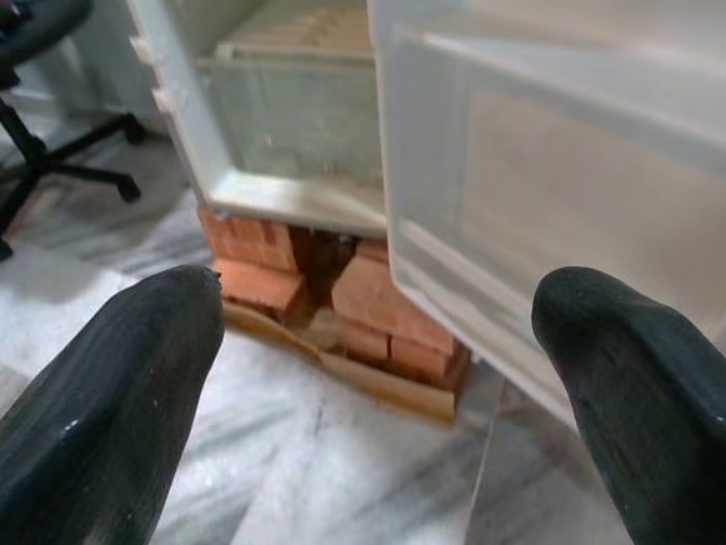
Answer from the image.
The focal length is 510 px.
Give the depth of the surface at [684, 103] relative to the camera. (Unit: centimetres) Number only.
30.9
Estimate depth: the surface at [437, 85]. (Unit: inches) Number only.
16.9
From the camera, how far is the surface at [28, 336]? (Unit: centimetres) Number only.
102.9
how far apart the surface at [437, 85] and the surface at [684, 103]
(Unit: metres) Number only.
0.186
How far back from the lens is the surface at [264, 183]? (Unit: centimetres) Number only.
90.1
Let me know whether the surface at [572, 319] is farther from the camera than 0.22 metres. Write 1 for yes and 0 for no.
0
